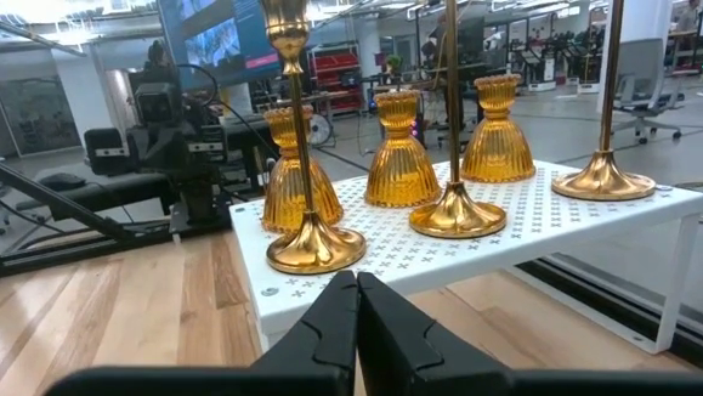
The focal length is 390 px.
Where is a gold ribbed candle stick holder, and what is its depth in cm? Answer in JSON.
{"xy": [284, 201], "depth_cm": 31.1}
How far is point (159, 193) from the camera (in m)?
1.04
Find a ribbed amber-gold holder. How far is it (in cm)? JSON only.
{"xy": [497, 157], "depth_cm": 37.0}
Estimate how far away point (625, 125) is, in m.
4.41
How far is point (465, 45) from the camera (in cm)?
486.9
